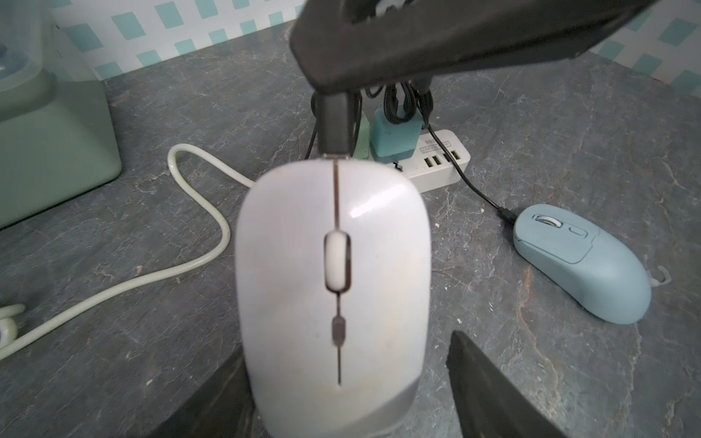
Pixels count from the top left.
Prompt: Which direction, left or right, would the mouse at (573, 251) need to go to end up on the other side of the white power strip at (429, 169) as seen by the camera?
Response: left

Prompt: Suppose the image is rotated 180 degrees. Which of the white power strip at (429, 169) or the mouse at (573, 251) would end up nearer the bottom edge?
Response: the white power strip

